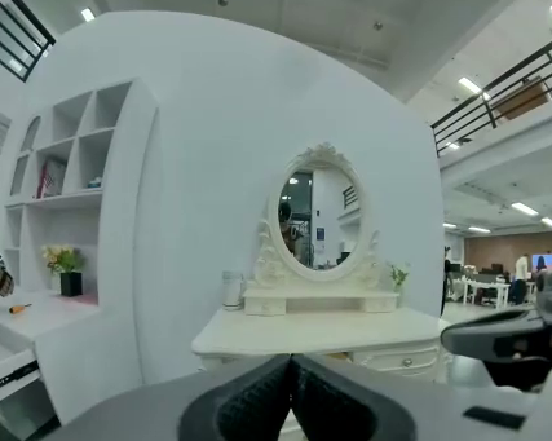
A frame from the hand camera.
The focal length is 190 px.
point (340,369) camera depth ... 72 mm.
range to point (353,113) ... 1147 mm.
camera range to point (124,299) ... 773 mm.
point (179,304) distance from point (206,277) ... 204 mm.
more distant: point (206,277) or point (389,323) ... Point (206,277).
